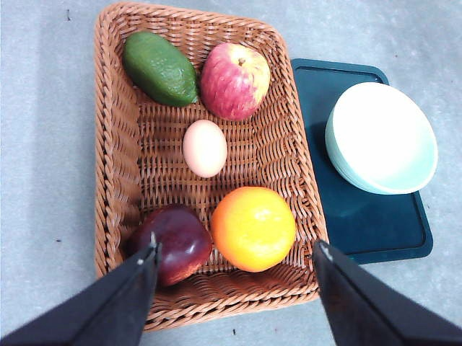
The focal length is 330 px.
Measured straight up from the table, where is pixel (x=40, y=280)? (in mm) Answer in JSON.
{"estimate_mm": 0}
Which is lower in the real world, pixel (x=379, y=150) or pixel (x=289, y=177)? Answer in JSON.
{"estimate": "pixel (x=379, y=150)"}
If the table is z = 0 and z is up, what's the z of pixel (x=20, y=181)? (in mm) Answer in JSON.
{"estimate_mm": 0}
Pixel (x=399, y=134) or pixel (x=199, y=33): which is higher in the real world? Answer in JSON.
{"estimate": "pixel (x=199, y=33)"}
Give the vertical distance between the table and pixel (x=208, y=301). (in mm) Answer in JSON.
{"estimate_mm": 65}
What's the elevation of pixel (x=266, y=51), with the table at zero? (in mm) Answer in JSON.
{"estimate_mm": 48}
